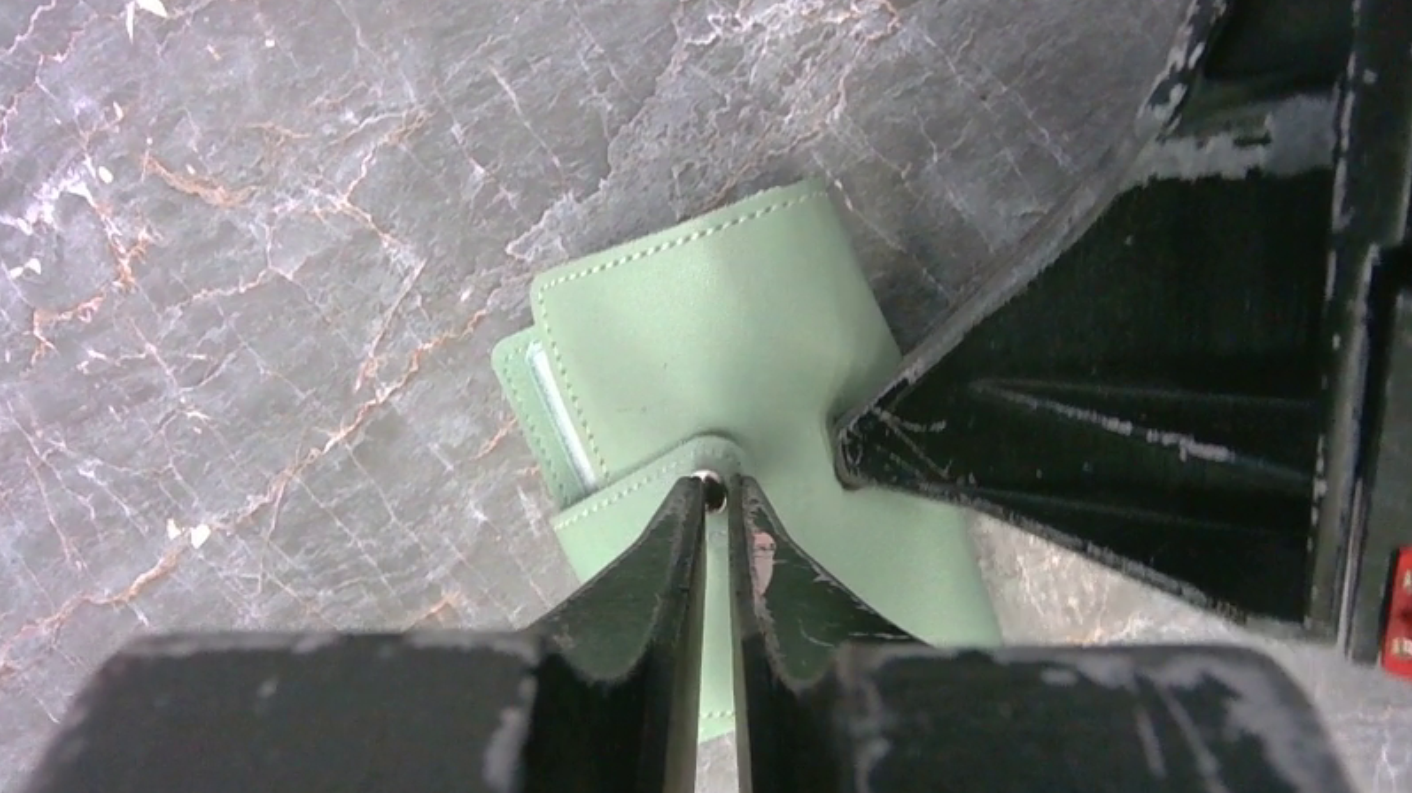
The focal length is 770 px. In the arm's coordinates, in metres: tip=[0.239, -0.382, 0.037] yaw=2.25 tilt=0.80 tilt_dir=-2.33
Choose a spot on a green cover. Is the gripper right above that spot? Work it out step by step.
Green cover: at (698, 353)
Where the gripper would land: (730, 473)
Gap right in the picture ≈ -0.002 m
Gap up in the picture ≈ 0.027 m
Picture right, in the arm's axes = (cos(yaw), sin(yaw)) = (cos(2.25), sin(2.25)) = (-0.628, 0.778)
Picture up, in the arm's axes = (-sin(yaw), cos(yaw)) = (-0.778, -0.628)
Move = gap right × picture right + gap up × picture up = -0.002 × (-0.628, 0.778) + 0.027 × (-0.778, -0.628) = (-0.020, -0.019) m
New position = tip + move = (0.239, -0.382) + (-0.020, -0.019) = (0.219, -0.401) m
Length of the move = √((-0.020)² + (-0.019)²) = 0.028 m
Lined up (within 0.02 m)? 0.028 ≥ 0.02, so no
